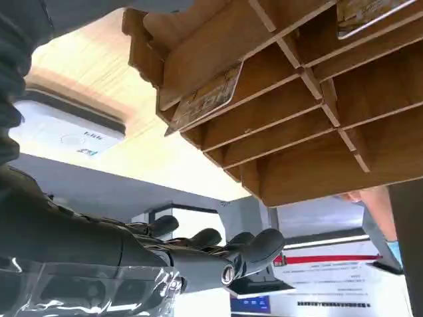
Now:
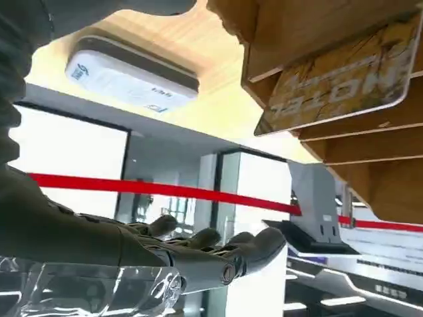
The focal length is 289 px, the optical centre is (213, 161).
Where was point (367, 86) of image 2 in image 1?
[218, 98]
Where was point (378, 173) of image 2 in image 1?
[262, 175]
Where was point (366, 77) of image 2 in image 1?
[218, 94]
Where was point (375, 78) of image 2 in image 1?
[222, 93]
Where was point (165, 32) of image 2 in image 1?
[95, 86]
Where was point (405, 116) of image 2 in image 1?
[255, 124]
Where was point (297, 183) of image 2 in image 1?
[228, 228]
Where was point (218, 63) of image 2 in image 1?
[140, 110]
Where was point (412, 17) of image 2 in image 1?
[237, 65]
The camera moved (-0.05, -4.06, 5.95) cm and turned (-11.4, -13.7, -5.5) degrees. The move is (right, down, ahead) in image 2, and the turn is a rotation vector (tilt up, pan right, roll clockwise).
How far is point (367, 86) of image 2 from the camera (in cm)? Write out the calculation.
Match in image 1: (218, 98)
Lens distortion: small
Corrected for the turn = (218, 98) rotated by (11.4, 13.7, 5.5) degrees = (301, 35)
Shift in x = 301 − 367 = -66 px
Pixels from centre = 301 − 213 = 88 px
Depth = (focal length × move right − pixels from centre × move ahead) / shift = (289 × (-0.05) − 88 × 5.95) / (-66) = (-14.45 − 523.6) / (-66) = -538.05 / (-66) = 8.2 cm
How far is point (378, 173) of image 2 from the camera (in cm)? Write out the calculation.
Match in image 1: (262, 175)
Lens distortion: small
Corrected for the turn = (262, 175) rotated by (11.4, 13.7, 5.5) degrees = (340, 124)
Shift in y = 124 − 173 = -49 px
Pixels from centre = 124 − 161 = -37 px
Depth = (focal length × move down − pixels from centre × move ahead) / shift = (289 × (-4.06) − (-37) × 5.95) / (-49) = (-1173.34 − (-220.15)) / (-49) = -953.19 / (-49) = 19.5 cm
